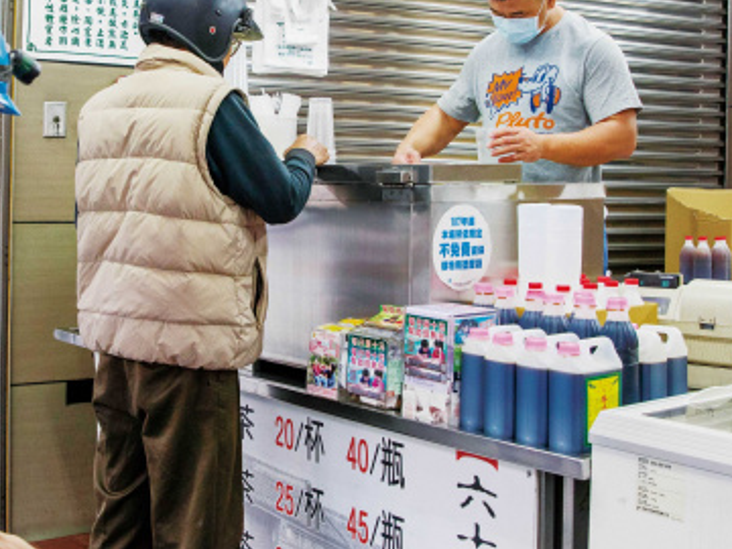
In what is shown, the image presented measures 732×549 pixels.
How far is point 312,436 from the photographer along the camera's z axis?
9.64 feet

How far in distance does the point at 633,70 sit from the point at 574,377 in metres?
4.95

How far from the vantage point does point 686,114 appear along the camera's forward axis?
707cm

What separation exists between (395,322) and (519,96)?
1.42 meters

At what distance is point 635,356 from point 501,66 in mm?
1736

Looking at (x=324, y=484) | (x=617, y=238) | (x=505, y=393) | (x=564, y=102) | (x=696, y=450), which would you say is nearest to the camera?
(x=696, y=450)

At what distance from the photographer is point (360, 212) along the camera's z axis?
3.00 meters

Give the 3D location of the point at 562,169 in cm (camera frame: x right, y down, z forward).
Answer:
(68, -37, 372)

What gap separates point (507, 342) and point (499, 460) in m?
0.27

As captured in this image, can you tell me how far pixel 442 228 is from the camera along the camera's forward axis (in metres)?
2.90

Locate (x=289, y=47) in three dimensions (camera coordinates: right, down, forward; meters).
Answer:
(-0.35, -1.04, 4.68)

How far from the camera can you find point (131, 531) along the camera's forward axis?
9.07ft

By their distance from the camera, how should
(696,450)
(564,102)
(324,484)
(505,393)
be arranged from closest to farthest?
(696,450)
(505,393)
(324,484)
(564,102)

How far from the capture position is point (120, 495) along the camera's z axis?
2744 mm

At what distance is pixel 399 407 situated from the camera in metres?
2.64

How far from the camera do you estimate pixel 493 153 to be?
11.6 feet

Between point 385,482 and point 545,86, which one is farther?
point 545,86

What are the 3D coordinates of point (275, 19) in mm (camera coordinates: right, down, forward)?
(-412, -1167, 4646)

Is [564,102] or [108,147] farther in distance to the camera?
[564,102]

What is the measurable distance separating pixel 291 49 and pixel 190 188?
236 cm

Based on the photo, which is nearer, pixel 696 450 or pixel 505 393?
pixel 696 450

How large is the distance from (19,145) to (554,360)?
8.01ft

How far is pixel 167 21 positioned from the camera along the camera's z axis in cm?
265
